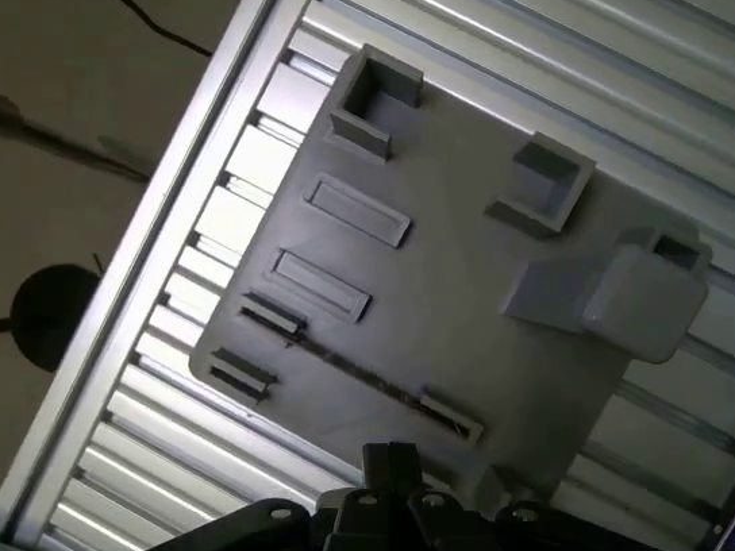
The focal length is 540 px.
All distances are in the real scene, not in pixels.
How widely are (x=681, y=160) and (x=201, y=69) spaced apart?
1049mm

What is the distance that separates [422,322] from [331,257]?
0.204 ft

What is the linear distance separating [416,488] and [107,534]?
263 mm

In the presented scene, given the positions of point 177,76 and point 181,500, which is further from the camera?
point 177,76

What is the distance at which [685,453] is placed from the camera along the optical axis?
300mm

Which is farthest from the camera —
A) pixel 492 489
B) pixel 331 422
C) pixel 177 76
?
pixel 177 76

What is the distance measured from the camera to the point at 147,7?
44.76 inches

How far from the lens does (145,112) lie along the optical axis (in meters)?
1.137

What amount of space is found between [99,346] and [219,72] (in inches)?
7.00

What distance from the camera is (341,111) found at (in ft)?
0.866

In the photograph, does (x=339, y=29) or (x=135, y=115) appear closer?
(x=339, y=29)

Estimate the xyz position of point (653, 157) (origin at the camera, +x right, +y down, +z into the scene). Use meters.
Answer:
(0.158, -0.065, 0.303)

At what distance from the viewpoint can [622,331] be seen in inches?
6.28

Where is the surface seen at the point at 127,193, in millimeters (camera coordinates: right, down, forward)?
(-519, -177, 1140)

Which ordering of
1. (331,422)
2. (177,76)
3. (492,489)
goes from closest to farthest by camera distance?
(492,489)
(331,422)
(177,76)

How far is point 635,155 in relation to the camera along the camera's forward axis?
30.4cm

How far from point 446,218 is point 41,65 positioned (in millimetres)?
1217

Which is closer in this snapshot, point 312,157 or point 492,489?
point 492,489

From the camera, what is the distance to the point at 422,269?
298 millimetres

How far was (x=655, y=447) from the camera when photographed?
30.0cm

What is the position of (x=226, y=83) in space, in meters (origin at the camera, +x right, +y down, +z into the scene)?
(-0.082, -0.112, 0.312)

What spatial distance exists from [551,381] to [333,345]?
123 mm

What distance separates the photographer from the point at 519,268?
29.8 centimetres
